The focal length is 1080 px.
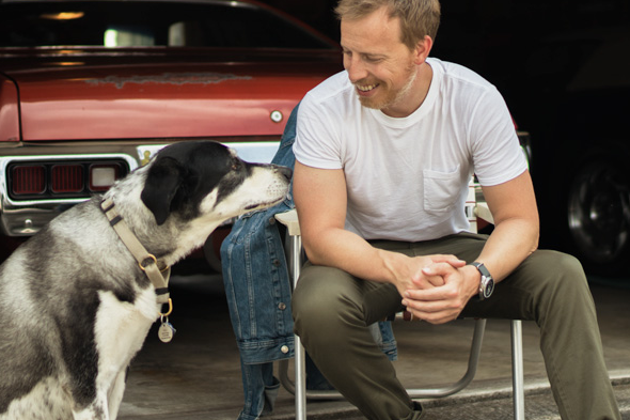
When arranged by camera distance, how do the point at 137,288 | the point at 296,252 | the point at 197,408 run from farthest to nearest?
the point at 197,408, the point at 296,252, the point at 137,288

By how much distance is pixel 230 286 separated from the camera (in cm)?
348

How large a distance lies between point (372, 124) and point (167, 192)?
2.32ft

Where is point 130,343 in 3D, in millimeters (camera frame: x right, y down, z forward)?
(-484, 351, 2821)

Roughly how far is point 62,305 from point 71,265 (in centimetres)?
11

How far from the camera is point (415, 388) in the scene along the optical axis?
4169 millimetres

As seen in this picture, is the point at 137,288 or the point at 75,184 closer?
the point at 137,288

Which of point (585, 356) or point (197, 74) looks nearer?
point (585, 356)

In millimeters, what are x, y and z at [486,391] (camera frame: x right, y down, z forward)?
(652, 692, 4138)

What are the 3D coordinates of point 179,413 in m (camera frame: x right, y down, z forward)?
(-0.49, 0.74, 3.90)

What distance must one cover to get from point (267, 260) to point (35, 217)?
1.00 m

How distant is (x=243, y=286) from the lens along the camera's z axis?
3.46 meters

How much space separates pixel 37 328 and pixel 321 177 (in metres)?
0.91

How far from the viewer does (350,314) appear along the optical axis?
293cm

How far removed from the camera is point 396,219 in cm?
329

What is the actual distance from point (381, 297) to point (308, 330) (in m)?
0.28

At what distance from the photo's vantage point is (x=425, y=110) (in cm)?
317

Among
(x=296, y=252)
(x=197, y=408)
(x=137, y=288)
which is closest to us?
(x=137, y=288)

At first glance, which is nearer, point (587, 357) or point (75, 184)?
point (587, 357)

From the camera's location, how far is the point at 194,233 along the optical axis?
2939 millimetres

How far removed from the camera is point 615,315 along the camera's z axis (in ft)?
18.8

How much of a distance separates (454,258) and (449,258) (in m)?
0.01

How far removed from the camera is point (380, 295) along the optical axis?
3.11 m
